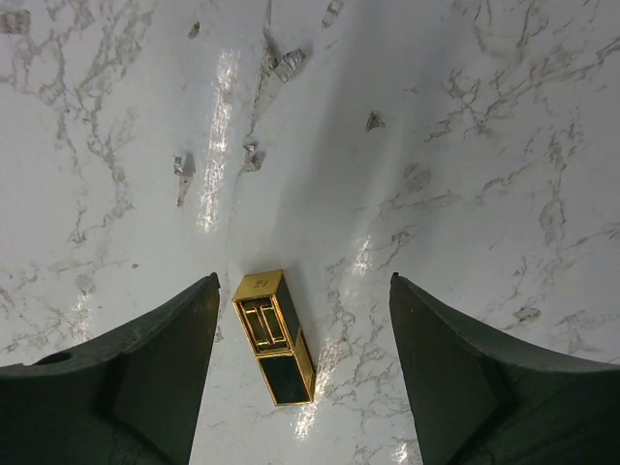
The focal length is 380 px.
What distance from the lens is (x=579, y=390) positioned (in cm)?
4.6

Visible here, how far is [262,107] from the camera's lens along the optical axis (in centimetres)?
16.8

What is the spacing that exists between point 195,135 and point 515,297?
179mm

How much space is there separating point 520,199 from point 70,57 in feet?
0.699

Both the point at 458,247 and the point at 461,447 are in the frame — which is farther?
the point at 458,247

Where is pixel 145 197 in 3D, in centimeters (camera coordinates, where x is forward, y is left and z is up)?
(19.3, 8.3, 1.9)

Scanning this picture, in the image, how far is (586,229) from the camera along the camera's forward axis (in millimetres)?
174

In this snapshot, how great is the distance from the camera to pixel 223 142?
17.6cm

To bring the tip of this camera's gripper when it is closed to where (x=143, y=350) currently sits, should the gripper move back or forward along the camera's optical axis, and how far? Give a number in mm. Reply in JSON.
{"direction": "back", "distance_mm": 66}

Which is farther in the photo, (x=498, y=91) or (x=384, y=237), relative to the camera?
(x=384, y=237)

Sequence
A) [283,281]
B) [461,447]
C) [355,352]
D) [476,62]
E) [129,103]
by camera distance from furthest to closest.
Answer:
[355,352] → [283,281] → [129,103] → [476,62] → [461,447]

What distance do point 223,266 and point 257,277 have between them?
2.0 cm

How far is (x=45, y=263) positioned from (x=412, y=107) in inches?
8.56

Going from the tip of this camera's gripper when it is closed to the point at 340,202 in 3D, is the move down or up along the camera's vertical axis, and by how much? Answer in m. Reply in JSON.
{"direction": "up", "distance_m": 0.035}

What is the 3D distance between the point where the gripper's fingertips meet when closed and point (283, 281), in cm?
5.2

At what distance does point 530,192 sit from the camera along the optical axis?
170 millimetres

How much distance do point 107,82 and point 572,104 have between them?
20.1cm

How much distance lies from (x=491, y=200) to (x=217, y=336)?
0.549ft

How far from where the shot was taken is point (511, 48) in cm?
14.7

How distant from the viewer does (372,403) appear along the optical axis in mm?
235

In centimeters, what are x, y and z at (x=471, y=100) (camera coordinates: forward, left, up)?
(15.7, -6.8, 5.5)

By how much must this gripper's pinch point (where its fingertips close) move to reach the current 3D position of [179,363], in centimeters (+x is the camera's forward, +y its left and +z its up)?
(-4.4, 3.4, -1.5)

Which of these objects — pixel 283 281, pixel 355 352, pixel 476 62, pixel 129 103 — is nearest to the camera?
pixel 476 62

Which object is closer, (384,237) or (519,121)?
(519,121)

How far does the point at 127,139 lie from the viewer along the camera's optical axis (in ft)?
0.593

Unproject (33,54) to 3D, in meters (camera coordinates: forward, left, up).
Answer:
(0.169, 0.124, 0.081)

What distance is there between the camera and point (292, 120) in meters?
0.168
